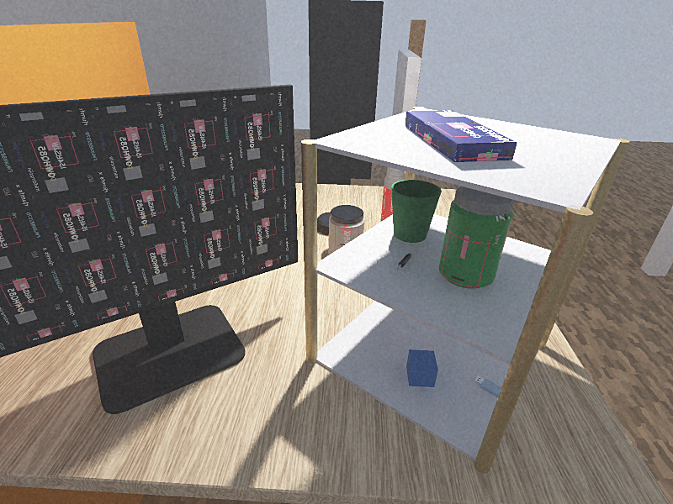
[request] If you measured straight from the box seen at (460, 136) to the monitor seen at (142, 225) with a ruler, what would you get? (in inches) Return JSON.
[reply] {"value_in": 17.0}
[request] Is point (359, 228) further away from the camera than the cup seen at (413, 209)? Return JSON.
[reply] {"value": true}
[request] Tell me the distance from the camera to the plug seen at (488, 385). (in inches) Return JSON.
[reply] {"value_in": 24.1}
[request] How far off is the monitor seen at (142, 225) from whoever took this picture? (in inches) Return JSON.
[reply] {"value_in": 21.4}
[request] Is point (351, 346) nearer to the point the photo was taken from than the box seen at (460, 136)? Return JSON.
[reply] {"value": false}
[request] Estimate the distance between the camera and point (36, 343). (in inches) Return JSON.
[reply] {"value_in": 21.1}
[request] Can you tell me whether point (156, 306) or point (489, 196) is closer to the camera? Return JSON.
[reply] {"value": "point (489, 196)"}
